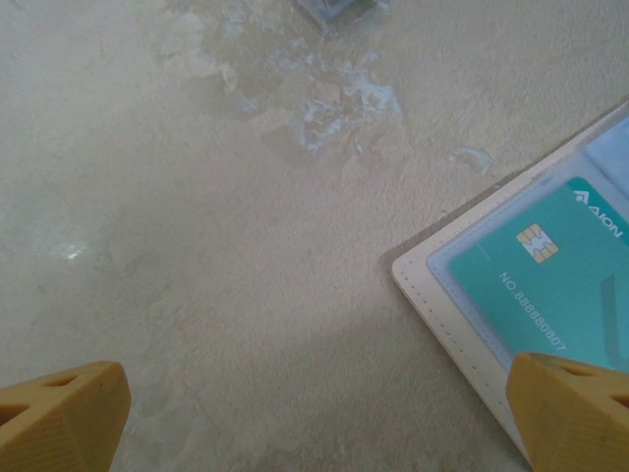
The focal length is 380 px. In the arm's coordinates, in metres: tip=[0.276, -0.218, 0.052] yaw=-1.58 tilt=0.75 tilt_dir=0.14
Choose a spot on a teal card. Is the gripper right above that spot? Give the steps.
Teal card: pixel (536, 285)
Where the gripper would land: (328, 365)
Offset right in the picture ≈ 0.066 m
Offset up in the picture ≈ 0.025 m
Picture right, in the arm's axes = (cos(yaw), sin(yaw)) = (cos(-1.58), sin(-1.58)) = (-0.009, -1.000)
Picture up, in the arm's axes = (-sin(yaw), cos(yaw)) = (1.000, -0.009)
Move = offset right × picture right + offset up × picture up = 0.066 × (-0.009, -1.000) + 0.025 × (1.000, -0.009) = (0.024, -0.066) m
Goal = tip + move = (0.276, -0.218) + (0.024, -0.066) = (0.300, -0.284) m
Length of the move = √(0.024² + (-0.066)²) = 0.070 m
Lined up (within 0.02 m)? 0.070 ≥ 0.02, so no
